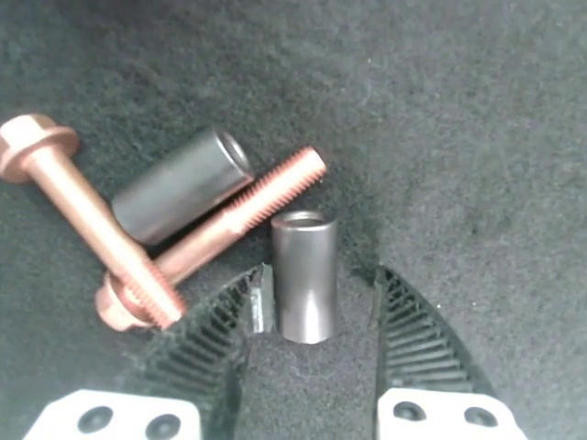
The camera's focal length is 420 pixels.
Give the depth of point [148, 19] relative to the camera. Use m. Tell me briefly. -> The depth is 0.118 meters.
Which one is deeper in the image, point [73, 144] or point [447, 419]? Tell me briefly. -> Point [73, 144], by depth.
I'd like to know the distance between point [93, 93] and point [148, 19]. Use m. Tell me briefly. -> 0.027 meters
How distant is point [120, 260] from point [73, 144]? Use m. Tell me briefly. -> That's roughly 0.038 meters.
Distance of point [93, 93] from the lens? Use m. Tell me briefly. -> 0.124 meters or so.
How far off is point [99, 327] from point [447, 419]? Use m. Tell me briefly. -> roughly 0.116 meters
